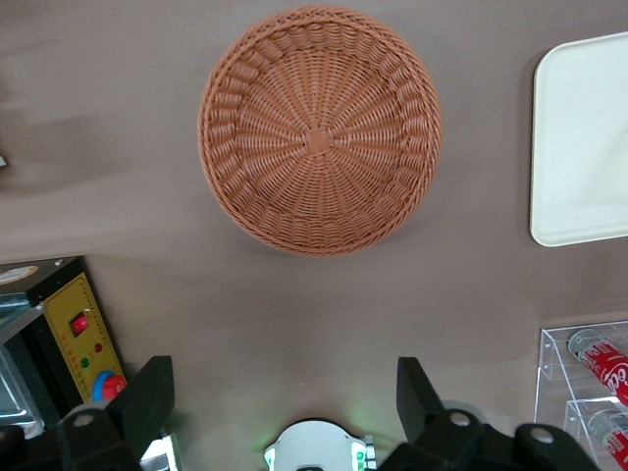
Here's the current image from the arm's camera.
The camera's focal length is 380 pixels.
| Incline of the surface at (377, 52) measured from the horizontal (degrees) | 64 |
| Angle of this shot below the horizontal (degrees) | 69 |
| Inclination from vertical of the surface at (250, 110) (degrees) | 85 |
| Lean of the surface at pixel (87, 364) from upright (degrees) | 1 |
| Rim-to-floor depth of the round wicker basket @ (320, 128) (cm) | 4.6 |
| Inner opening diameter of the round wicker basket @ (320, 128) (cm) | 27.3 |
